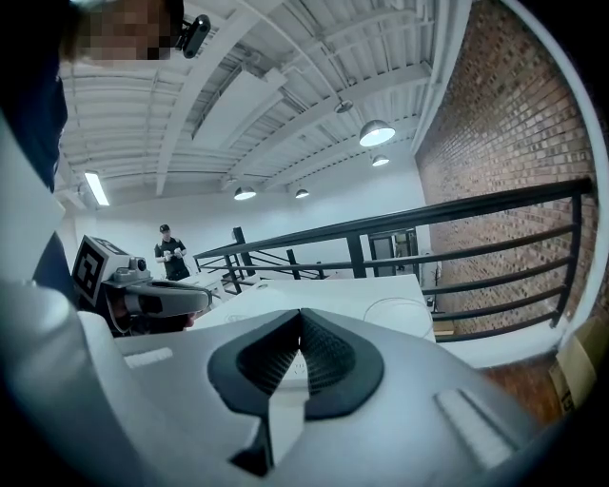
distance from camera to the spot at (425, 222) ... 0.510 m
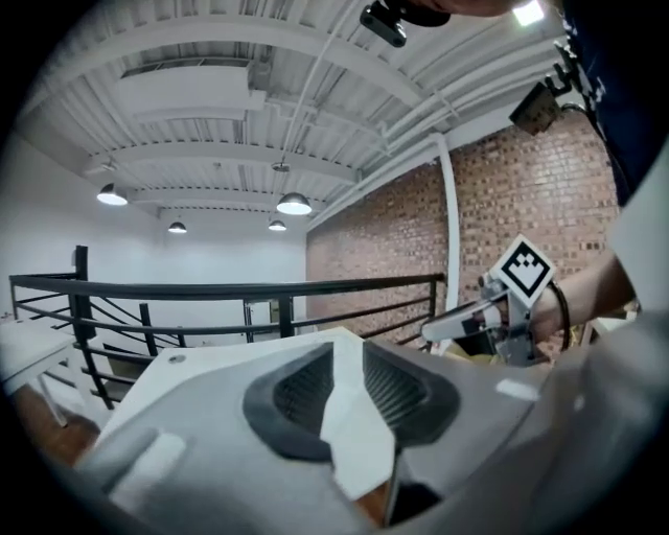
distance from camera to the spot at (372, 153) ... 2.252 m
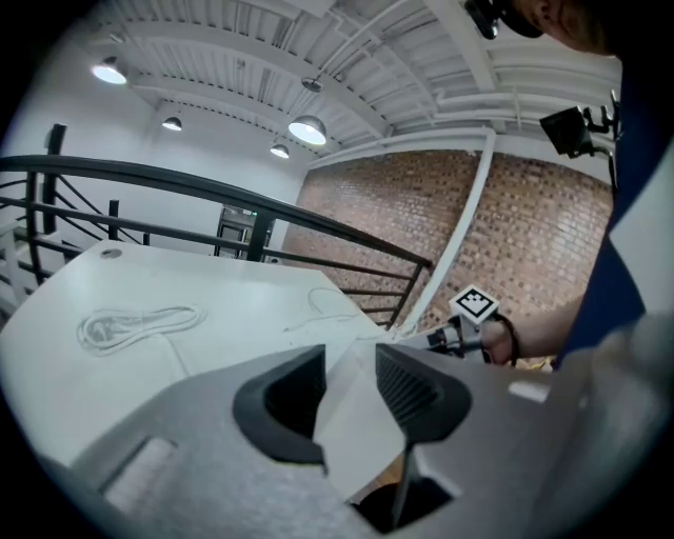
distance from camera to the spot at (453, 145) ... 1.352 m
